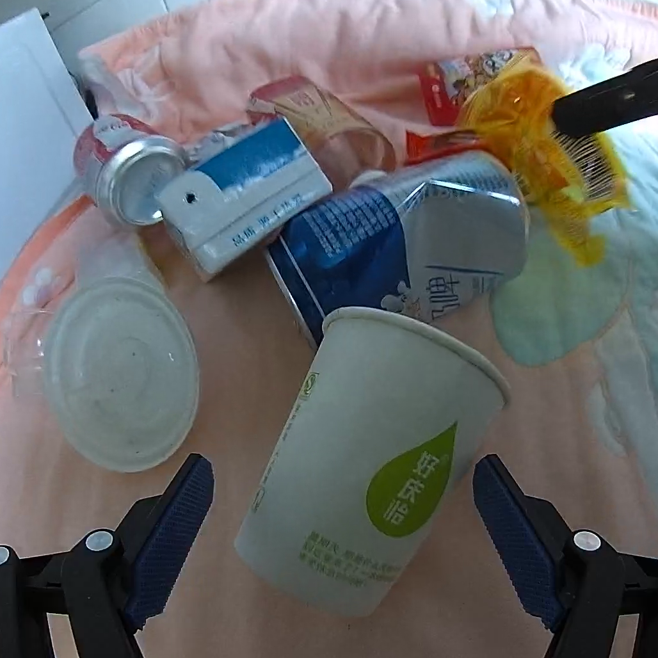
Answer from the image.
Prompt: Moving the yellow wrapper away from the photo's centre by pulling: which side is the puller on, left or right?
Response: Right.

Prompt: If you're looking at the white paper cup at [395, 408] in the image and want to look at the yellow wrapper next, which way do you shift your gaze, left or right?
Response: Right.

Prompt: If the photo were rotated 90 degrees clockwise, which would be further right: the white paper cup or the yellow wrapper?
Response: The yellow wrapper.

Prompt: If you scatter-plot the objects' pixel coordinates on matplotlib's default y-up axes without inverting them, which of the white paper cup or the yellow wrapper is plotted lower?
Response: The yellow wrapper.

